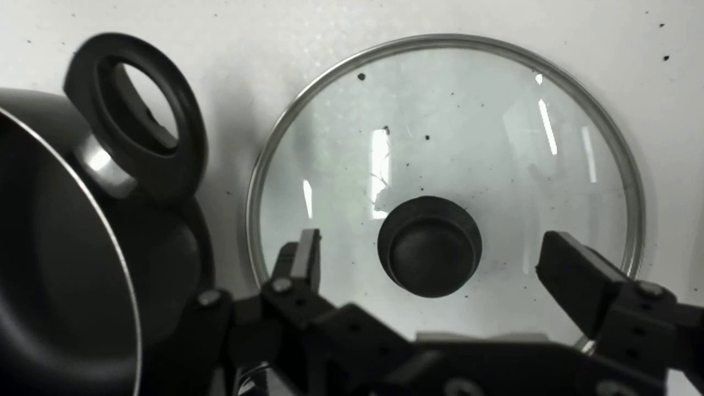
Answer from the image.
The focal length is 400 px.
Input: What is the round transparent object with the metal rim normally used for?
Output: It is normally used to cover a pot or pan while cooking.
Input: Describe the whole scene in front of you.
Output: I am looking down at a pale surface dotted with small dark specks, where a round glass lid lies between my gripper fingers. To the left, a dark pot with a looped handle is partly in view. Bright reflections show on the glass.
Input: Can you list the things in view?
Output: I can see a glass lid with a black knob, part of a dark pot with a looped handle, and my gripper's dark fingers, all above a pale surface.
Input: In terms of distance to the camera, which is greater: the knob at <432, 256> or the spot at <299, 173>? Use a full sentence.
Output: Looking at the knob at <432, 256> and the spot at <299, 173>, the one further back is the spot at <299, 173>.
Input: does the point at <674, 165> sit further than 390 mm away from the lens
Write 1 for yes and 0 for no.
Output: 0
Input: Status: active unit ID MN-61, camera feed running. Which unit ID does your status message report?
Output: Unit ID MN-61.
